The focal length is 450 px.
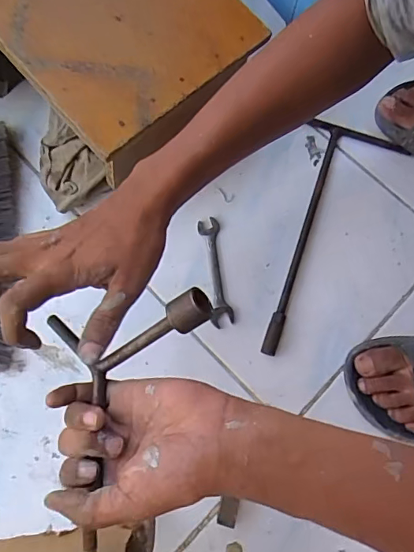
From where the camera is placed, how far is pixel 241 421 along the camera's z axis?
287mm

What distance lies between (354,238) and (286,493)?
0.349 meters

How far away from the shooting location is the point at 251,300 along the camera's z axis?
21.25 inches

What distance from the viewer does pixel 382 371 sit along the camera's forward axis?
50.5 cm

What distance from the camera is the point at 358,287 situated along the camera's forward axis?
0.551m

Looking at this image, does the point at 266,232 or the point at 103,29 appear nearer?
the point at 103,29

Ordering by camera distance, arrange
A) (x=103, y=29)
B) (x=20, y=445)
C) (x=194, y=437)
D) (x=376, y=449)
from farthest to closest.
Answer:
(x=20, y=445) → (x=103, y=29) → (x=376, y=449) → (x=194, y=437)

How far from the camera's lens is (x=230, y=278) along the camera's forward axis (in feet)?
1.786

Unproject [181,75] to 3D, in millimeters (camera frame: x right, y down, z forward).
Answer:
(-25, -202, 442)

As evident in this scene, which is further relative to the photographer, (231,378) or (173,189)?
(231,378)

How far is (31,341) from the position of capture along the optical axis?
30.7 cm

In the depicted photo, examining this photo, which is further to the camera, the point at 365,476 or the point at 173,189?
the point at 173,189

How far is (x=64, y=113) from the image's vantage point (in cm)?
41.4

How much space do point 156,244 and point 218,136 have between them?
0.091 meters

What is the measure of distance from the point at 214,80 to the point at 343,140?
0.214 meters

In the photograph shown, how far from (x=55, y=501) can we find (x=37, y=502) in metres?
0.234

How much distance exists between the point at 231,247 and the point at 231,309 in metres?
0.077

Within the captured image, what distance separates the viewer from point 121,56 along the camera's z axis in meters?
0.429

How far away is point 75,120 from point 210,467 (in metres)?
0.319

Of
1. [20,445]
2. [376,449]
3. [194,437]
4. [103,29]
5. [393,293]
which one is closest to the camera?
[194,437]

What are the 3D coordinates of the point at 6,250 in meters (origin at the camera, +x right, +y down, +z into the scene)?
(-0.148, -0.019, 0.328)

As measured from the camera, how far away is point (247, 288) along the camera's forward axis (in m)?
0.543

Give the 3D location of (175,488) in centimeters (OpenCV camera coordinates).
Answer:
(-1.9, 12.2, 27.1)
